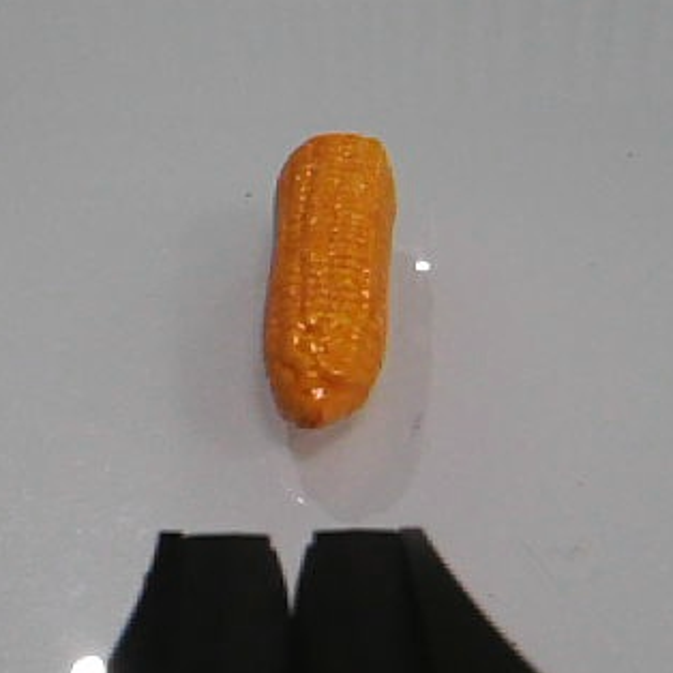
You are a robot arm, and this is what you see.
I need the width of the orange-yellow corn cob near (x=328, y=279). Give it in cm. 3.9 cm.
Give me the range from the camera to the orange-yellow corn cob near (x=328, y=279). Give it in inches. 12.9 in.
